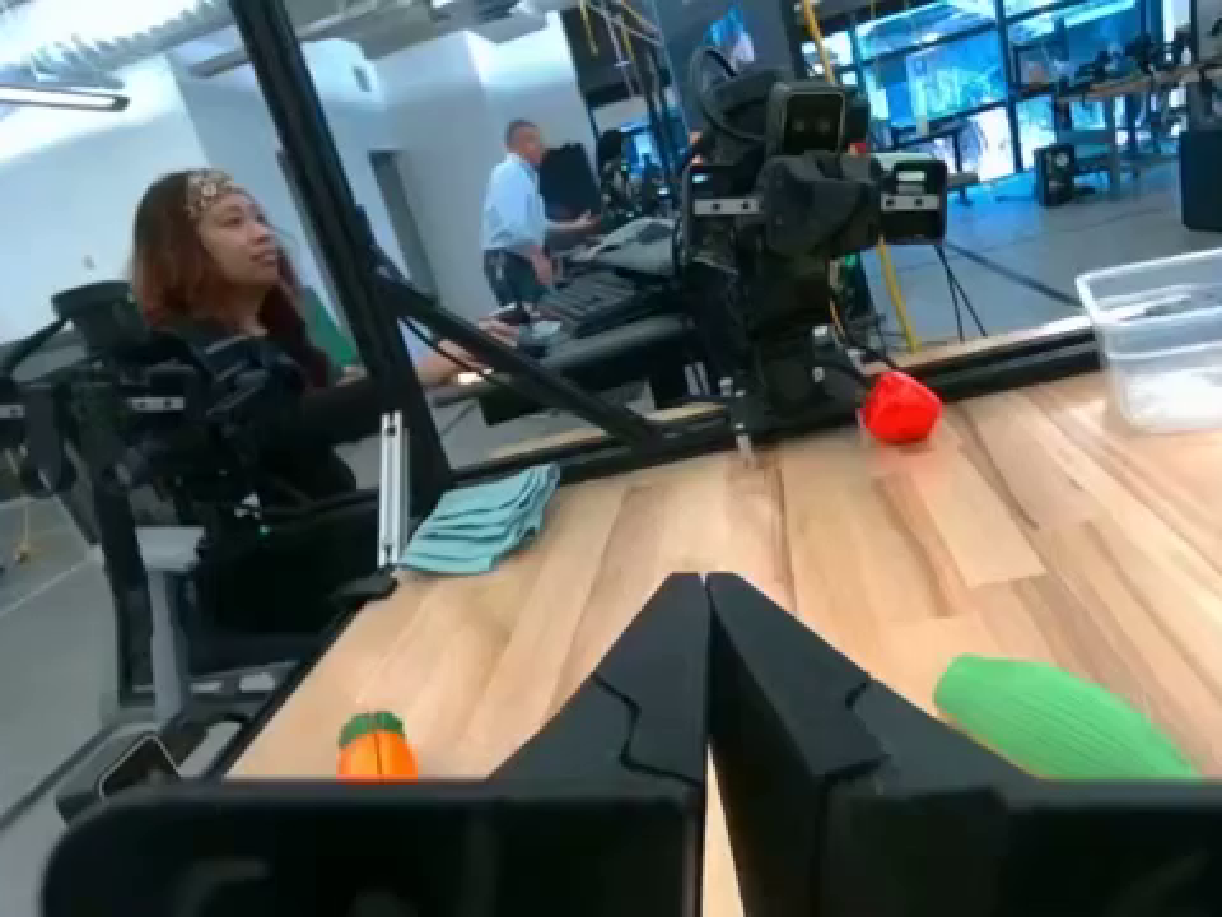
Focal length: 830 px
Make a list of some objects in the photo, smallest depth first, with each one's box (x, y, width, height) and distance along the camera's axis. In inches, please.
orange toy carrot: [339, 711, 79, 71], 15.2 in
red toy tomato: [863, 372, 79, 71], 25.5 in
teal folded cloth: [402, 464, 158, 109], 27.1 in
black keyboard: [537, 273, 120, 63], 47.0 in
black speaker box: [1034, 143, 43, 63], 183.8 in

